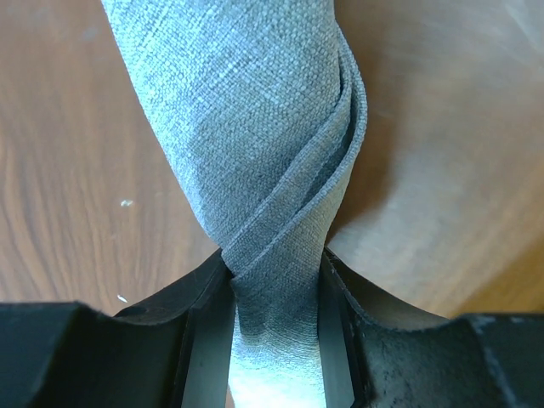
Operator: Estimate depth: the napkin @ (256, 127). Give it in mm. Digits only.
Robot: 89
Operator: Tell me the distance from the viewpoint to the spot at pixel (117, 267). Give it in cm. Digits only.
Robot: 19.2
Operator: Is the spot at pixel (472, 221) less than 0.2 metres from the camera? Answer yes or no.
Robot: Yes.
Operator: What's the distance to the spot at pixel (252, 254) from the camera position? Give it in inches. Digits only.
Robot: 4.2
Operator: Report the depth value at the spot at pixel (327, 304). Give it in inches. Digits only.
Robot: 4.0
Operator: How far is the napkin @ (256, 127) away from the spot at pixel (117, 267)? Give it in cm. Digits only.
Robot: 14.5
